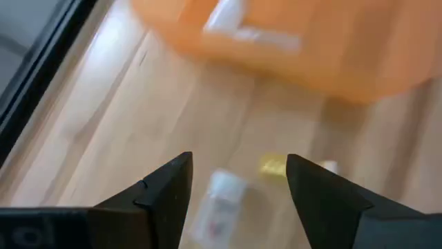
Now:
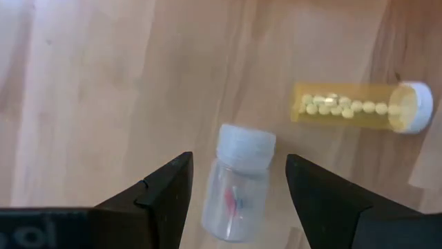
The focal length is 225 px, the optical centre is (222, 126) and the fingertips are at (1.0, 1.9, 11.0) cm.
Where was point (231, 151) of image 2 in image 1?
[217, 186]
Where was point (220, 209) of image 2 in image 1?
[201, 233]
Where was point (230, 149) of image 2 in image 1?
[216, 184]
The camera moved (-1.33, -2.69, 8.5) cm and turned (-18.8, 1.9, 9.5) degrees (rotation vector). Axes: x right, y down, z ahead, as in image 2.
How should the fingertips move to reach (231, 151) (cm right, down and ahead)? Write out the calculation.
Match in image 1: (217, 186)
Lens distortion: small
With the camera's turn undone = (217, 186) rotated by (18.8, -1.9, -9.5) degrees = (213, 112)
Disparity in y = 112 − 151 = -39 px
Pixels from centre = 112 − 126 = -14 px
Depth = (focal length × move down − pixels from centre × move ahead) / disparity = (225 × (-2.69) − (-14) × 8.5) / (-39) = (-605.25 − (-119)) / (-39) = -486.25 / (-39) = 12.5 cm
Right of the camera = (x − centre x) × depth / focal length = (231 − 222) × 12.5 / 225 = 0.5 cm
Down from the camera = (y − centre y) × depth / focal length = (151 − 126) × 12.5 / 225 = 1.4 cm
From the fingertips = (right, down, depth) − fingertips = (0.5, 1.4, 12.5) − (1.0, 1.9, 11.0) = (-0.5, -0.5, 1.5) cm
Between the fingers? no
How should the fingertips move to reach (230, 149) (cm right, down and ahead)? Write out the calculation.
Match in image 1: (216, 184)
Lens distortion: small
With the camera's turn undone = (216, 184) rotated by (18.8, -1.9, -9.5) degrees = (212, 110)
Disparity in y = 110 − 149 = -39 px
Pixels from centre = 110 − 126 = -16 px
Depth = (focal length × move down − pixels from centre × move ahead) / disparity = (225 × (-2.69) − (-16) × 8.5) / (-39) = (-605.25 − (-136)) / (-39) = -469.25 / (-39) = 12.0 cm
Right of the camera = (x − centre x) × depth / focal length = (230 − 222) × 12.0 / 225 = 0.4 cm
Down from the camera = (y − centre y) × depth / focal length = (149 − 126) × 12.0 / 225 = 1.2 cm
From the fingertips = (right, down, depth) − fingertips = (0.4, 1.2, 12.0) − (1.0, 1.9, 11.0) = (-0.6, -0.7, 1.0) cm
Between the fingers? maybe
